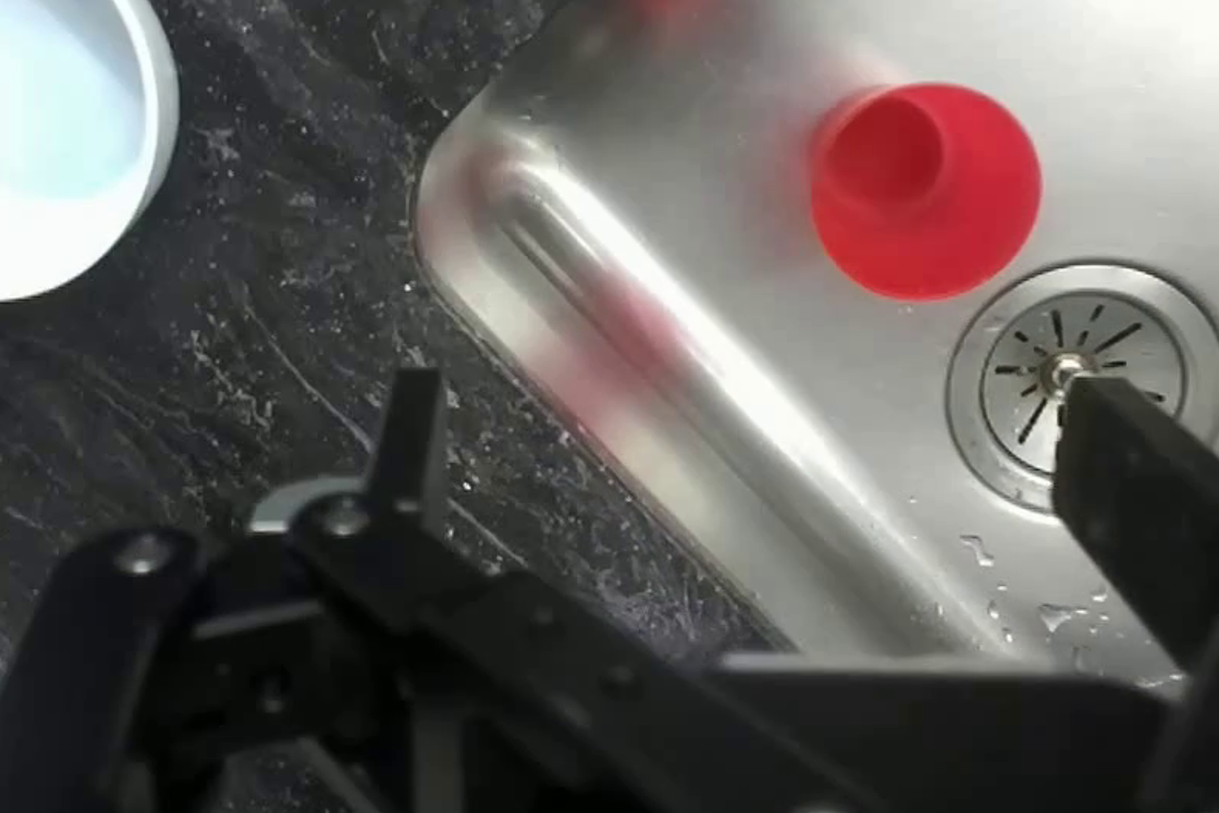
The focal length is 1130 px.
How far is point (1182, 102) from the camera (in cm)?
45.7
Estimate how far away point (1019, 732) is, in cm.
8.9
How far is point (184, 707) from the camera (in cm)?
10.3
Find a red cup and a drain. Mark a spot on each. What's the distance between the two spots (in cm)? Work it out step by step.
Red cup: pixel (926, 162), depth: about 47.0 cm
Drain: pixel (1090, 320), depth: about 49.7 cm
Offset across the image: about 10.4 cm
Depth offset = 49.7 - 47.0 = 2.7 cm
Distance = sqrt(offset across the image^2 + depth offset^2) = sqrt(10.4^2 + 2.7^2) = 10.7 cm
